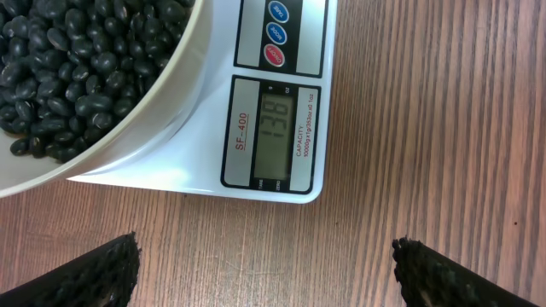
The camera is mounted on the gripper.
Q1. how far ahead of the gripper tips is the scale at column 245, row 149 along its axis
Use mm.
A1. around 80 millimeters

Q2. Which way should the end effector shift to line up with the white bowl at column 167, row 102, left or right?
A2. left

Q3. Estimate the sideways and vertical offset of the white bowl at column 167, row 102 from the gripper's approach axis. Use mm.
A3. left 38 millimeters, then up 45 millimeters

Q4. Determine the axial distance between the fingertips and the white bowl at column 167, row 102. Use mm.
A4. around 28 millimeters

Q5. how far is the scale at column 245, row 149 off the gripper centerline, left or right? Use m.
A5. left 0.017 meters

